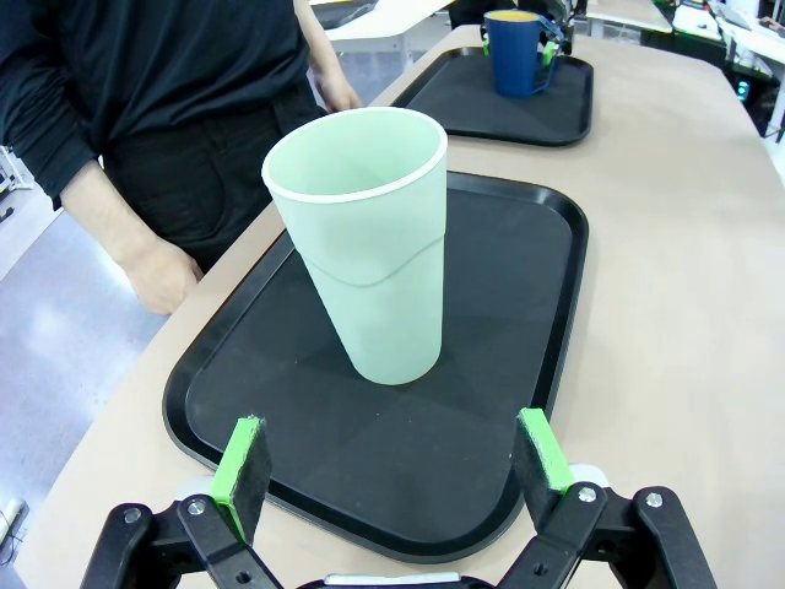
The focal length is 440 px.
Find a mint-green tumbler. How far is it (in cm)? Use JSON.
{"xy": [388, 252], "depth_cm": 19.7}
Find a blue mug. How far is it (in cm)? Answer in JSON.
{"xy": [513, 30], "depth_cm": 48.3}
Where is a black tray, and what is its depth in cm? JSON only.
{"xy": [454, 91], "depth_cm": 59.5}
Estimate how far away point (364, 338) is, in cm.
25.5
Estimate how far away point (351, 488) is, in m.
0.252
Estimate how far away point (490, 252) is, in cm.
36.6
